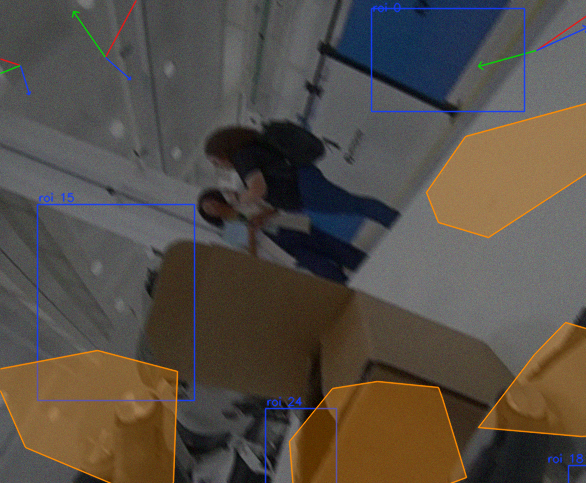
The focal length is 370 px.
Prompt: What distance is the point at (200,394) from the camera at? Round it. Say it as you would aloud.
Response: Twenty-six centimetres

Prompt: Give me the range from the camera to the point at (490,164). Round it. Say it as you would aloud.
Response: Thirty centimetres

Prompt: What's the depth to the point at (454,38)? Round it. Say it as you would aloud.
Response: Two hundred sixty-three centimetres

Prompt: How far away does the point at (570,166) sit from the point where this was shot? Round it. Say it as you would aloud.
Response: Nineteen centimetres

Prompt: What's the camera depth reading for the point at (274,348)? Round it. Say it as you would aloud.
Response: Twenty centimetres

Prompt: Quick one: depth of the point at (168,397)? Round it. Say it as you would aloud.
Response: Twenty-six centimetres

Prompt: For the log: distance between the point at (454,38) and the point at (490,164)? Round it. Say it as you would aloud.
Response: Two hundred eighty-four centimetres

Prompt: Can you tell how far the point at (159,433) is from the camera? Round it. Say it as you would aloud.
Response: Eight centimetres

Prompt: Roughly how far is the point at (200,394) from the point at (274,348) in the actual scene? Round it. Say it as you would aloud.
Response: Nine centimetres

